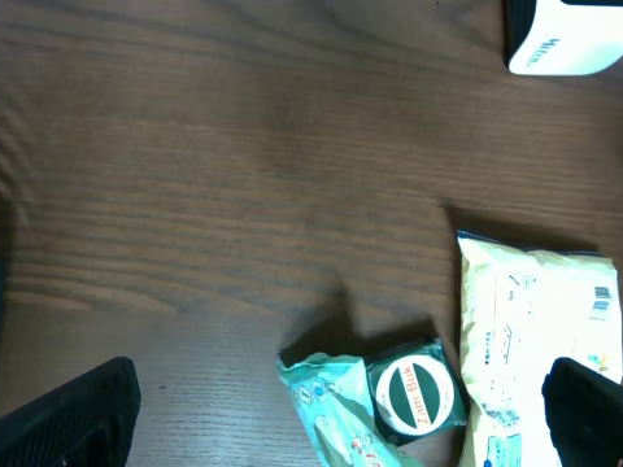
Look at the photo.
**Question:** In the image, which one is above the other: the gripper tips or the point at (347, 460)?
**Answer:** The gripper tips appear above the point at (347, 460) in the image.

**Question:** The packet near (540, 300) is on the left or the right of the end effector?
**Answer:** Hmm, right.

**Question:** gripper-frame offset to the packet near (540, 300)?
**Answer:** Move the gripper 5.3 inches right, 3.5 inches down and 6.3 inches forward.

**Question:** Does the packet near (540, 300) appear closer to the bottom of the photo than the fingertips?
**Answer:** No.

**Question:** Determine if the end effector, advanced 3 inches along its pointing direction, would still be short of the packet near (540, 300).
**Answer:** Yes

